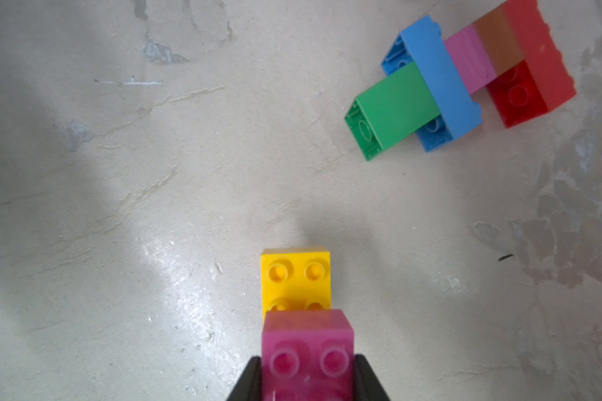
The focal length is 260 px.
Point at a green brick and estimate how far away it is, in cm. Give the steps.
Location: (395, 107)
Endpoints: (374, 85), (406, 136)
Apparent size = √((406 - 374)² + (136 - 85)²) = 60 px
Real size ≈ 3.2 cm
Depth = focal length × real size / apparent size = 260 × 3.2 / 60 = 13.9 cm
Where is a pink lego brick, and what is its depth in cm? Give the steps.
Location: (464, 45)
Endpoints: (457, 32), (484, 85)
Apparent size = √((484 - 457)² + (85 - 32)²) = 59 px
Real size ≈ 3.2 cm
Depth = focal length × real size / apparent size = 260 × 3.2 / 59 = 14.1 cm
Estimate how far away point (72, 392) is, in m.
0.169
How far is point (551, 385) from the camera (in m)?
0.193
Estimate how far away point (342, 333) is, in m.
0.085
